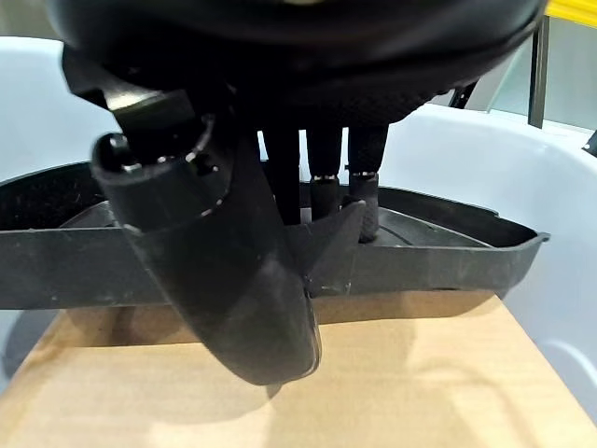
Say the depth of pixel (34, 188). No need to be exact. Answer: 6 inches
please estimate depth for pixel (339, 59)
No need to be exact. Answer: 2 inches
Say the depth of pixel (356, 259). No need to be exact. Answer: 4 inches
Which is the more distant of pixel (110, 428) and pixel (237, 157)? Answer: pixel (110, 428)
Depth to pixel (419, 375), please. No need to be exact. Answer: 5 inches
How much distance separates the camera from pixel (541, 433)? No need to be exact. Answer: 4 inches
